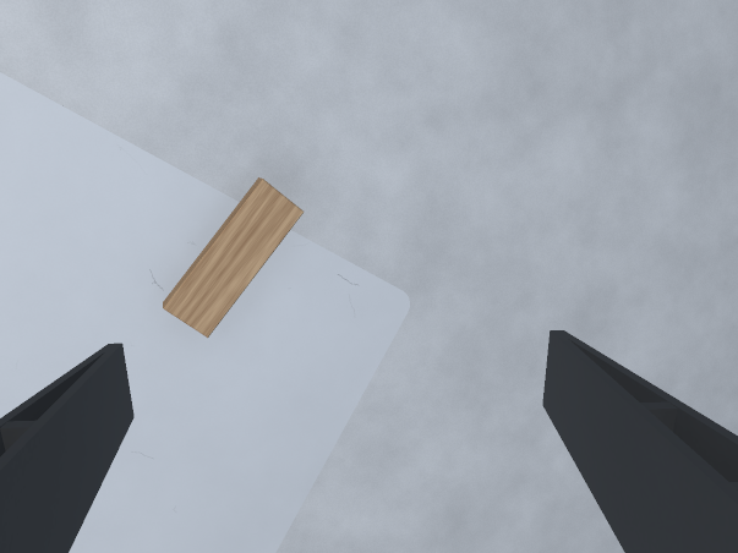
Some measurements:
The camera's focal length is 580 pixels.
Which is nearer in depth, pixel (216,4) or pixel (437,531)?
pixel (216,4)
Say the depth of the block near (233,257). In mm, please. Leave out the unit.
289
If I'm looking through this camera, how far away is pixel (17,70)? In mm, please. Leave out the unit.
254
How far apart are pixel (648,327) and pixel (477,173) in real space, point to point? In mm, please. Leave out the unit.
174
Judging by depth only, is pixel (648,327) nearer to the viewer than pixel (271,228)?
No
